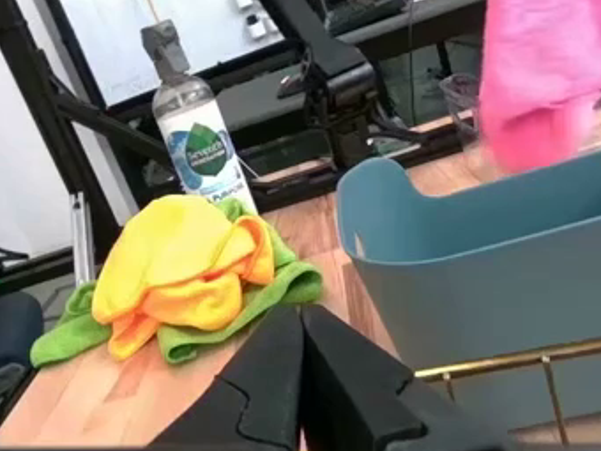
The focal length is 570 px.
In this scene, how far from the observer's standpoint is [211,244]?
52.7 centimetres

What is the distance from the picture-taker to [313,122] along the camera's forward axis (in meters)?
0.749

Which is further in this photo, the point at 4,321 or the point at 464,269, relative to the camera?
the point at 4,321

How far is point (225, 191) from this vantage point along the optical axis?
2.201 feet

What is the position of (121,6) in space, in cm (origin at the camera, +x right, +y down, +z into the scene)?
(-109.9, -133.8, 342.6)

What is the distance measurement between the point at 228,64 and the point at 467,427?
12.056ft

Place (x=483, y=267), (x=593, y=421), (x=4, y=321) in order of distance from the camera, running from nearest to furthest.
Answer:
(x=483, y=267) → (x=593, y=421) → (x=4, y=321)

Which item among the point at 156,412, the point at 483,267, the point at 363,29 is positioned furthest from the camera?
the point at 363,29

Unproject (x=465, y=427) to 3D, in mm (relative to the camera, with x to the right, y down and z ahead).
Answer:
(18, 22, 64)

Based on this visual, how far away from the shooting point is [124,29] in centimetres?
346.0

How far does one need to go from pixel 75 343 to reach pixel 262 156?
0.655m

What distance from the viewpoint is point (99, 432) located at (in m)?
0.425

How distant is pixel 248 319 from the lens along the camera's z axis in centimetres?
50.0

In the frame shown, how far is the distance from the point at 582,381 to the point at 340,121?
494 mm

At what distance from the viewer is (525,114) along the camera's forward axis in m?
0.583

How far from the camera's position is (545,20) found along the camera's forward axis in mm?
535

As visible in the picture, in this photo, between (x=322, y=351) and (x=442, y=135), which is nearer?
(x=322, y=351)

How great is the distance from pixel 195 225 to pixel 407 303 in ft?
0.993

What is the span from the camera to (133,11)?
3.434 metres

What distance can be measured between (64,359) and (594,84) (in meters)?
0.571

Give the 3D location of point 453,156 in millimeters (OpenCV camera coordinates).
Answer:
(193, -88, 756)

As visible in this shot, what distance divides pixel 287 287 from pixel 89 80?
343.8 centimetres

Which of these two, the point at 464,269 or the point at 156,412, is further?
the point at 156,412
